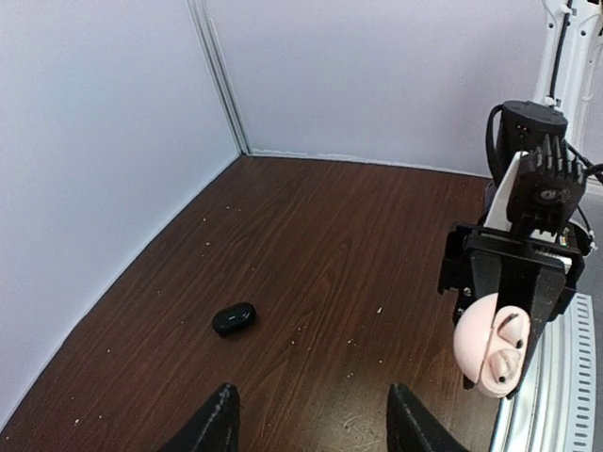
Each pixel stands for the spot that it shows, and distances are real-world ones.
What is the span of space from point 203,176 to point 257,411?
63.1cm

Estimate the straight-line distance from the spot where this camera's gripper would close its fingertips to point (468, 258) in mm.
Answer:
137

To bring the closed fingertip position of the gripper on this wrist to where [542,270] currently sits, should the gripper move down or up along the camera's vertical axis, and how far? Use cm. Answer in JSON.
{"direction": "up", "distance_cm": 3.2}

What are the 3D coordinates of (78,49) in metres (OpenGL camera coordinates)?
(-0.455, 0.367, -0.436)

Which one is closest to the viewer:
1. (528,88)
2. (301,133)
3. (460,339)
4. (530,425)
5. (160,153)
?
(460,339)

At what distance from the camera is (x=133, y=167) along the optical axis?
0.615 metres

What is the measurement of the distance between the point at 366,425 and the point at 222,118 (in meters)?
0.810

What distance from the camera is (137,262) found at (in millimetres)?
615

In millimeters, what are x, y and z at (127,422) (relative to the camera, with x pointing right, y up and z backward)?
(-260, -266, -348)

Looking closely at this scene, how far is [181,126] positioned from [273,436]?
2.287 ft

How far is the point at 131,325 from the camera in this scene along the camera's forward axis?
48.4 cm

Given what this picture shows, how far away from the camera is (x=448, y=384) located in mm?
318

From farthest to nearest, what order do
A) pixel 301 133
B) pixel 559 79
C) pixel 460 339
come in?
pixel 301 133 > pixel 559 79 > pixel 460 339

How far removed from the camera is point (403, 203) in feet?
1.876

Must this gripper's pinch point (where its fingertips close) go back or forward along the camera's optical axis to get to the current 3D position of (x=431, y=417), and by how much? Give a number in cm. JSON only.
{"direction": "back", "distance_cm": 2.4}

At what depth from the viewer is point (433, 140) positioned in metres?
0.642

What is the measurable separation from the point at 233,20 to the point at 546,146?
0.786 m

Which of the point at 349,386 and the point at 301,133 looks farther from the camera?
the point at 301,133

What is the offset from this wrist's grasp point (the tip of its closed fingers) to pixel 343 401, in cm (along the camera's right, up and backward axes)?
(3.8, -14.1, -24.2)

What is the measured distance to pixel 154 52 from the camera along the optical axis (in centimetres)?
59.1

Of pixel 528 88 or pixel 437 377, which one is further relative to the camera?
pixel 528 88

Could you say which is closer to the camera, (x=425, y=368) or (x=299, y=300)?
(x=425, y=368)

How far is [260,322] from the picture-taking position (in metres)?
0.443

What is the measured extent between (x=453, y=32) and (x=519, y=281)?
20.60 inches

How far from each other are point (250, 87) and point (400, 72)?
402 millimetres

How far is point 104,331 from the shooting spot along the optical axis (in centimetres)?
48.2

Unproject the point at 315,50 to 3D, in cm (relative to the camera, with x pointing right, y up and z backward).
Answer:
(1.2, 41.4, -62.7)
